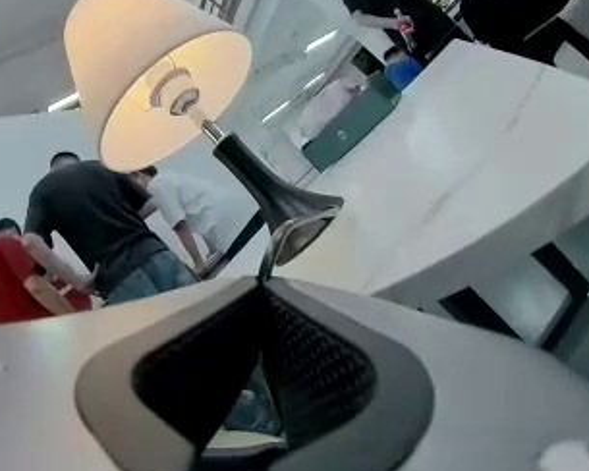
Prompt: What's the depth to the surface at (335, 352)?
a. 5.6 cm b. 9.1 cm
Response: b.

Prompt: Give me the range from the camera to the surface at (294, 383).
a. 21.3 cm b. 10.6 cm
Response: b.

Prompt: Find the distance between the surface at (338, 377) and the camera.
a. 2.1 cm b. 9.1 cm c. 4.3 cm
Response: b.

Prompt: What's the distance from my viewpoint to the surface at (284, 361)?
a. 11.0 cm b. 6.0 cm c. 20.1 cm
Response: a.

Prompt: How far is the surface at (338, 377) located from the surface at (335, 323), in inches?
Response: 0.6 in.

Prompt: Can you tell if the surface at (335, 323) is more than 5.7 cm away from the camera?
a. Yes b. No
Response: a.

